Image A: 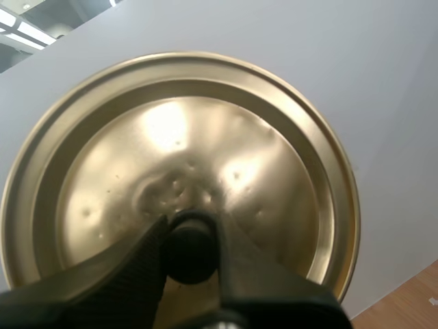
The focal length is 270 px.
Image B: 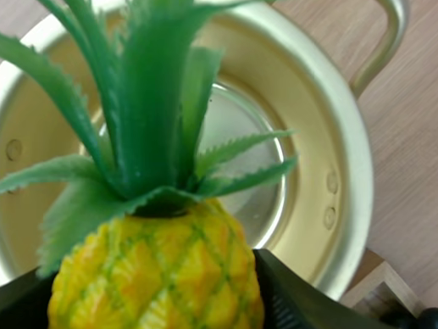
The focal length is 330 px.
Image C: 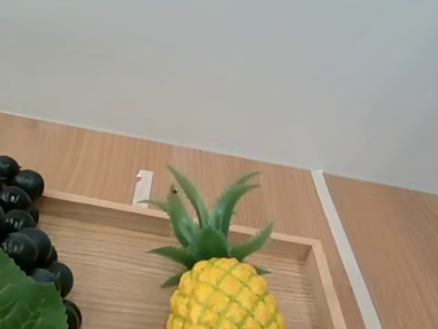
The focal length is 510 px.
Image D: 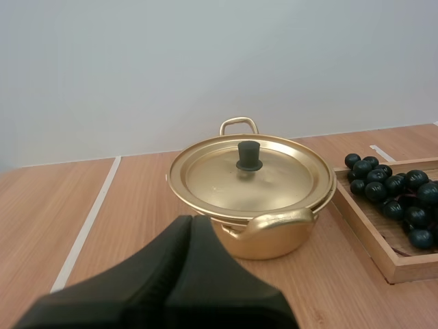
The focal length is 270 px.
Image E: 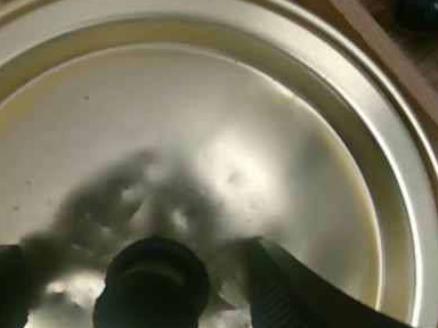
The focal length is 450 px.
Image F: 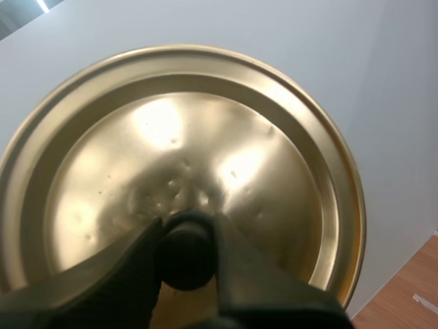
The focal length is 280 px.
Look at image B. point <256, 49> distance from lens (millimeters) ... 134
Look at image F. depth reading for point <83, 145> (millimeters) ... 163
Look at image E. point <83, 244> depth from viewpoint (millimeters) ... 134
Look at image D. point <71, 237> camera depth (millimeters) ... 320
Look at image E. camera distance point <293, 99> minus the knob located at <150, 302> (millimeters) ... 22
